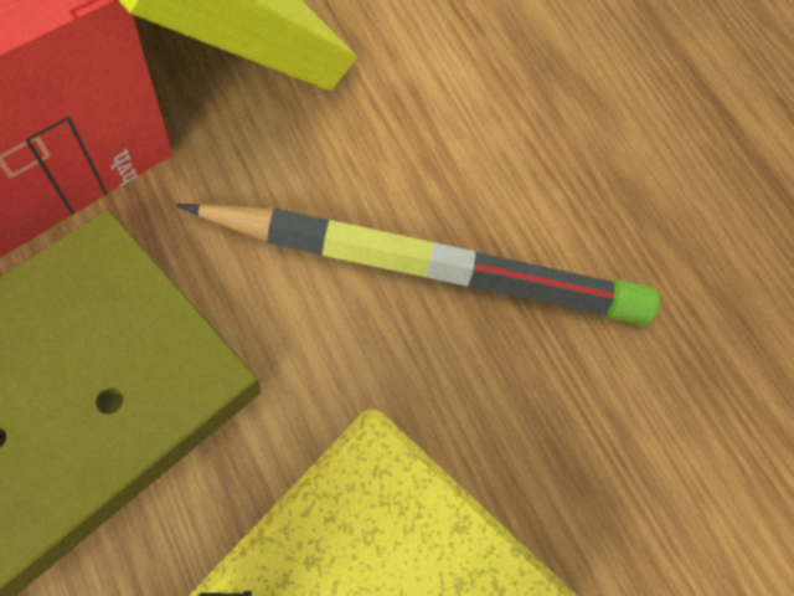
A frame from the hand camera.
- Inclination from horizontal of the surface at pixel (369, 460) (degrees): 0
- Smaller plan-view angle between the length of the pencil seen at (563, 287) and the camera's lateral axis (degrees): 9
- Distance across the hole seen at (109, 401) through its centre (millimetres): 5
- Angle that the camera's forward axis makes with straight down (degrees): 24
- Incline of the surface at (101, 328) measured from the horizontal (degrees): 0
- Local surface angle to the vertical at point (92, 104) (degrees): 0
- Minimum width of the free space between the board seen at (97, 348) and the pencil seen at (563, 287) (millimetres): 13
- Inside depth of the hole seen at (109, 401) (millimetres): 5
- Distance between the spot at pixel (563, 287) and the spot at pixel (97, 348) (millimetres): 102
